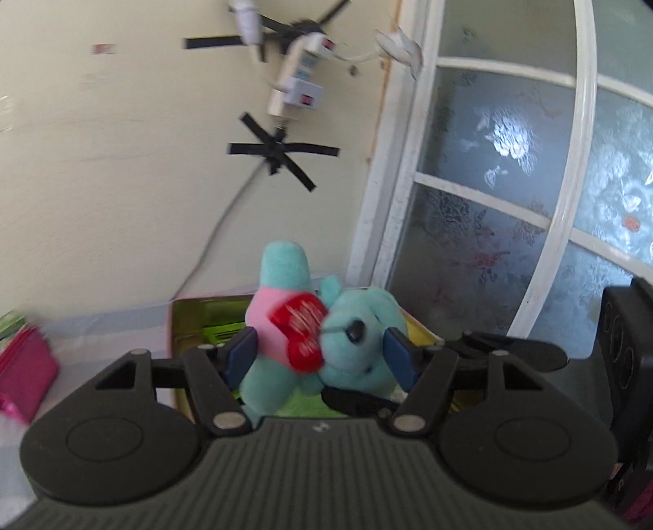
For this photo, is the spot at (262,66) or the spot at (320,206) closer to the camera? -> the spot at (262,66)
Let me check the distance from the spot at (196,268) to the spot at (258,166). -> about 20.1 cm
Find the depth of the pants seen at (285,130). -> I don't see the pants anywhere in the frame.
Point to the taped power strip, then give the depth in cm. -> (294,82), 39.4 cm
